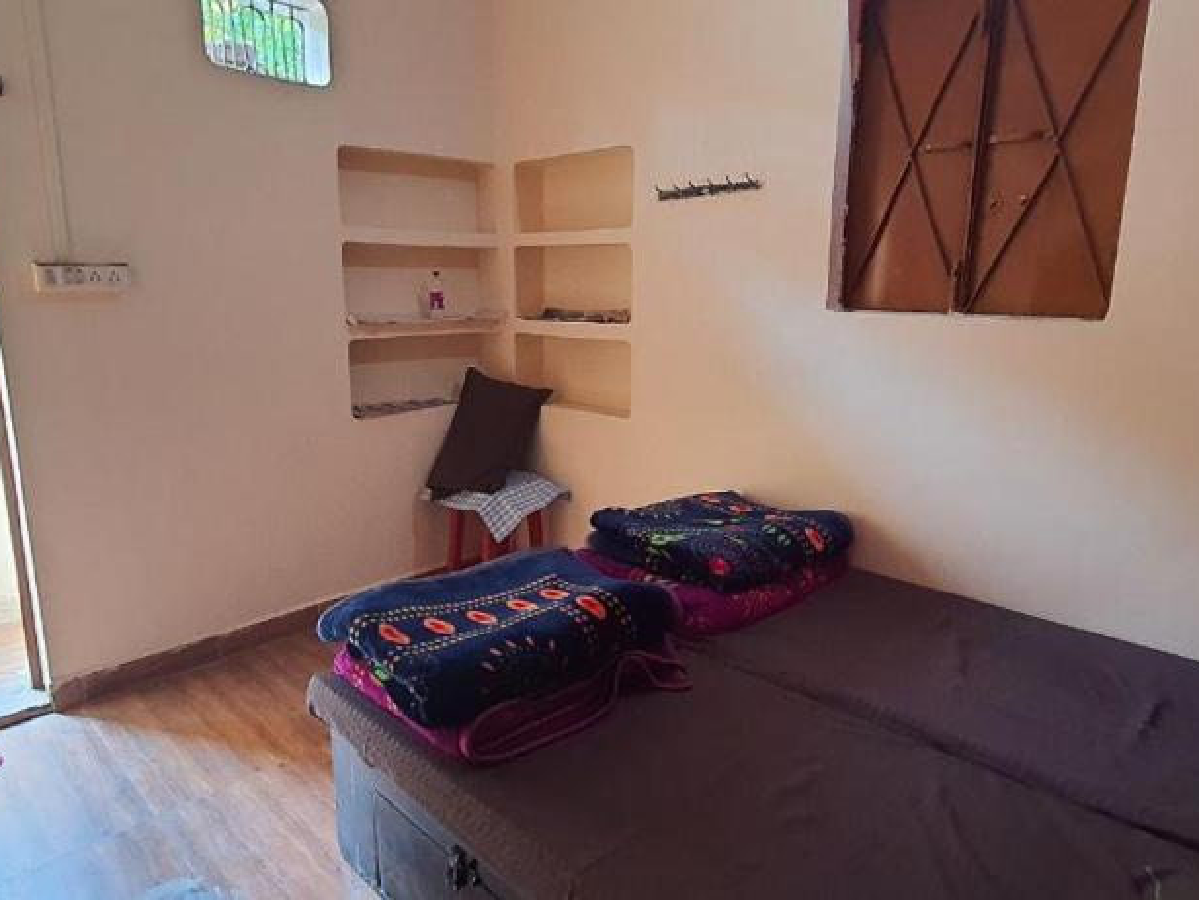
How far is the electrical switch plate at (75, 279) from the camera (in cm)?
246.3
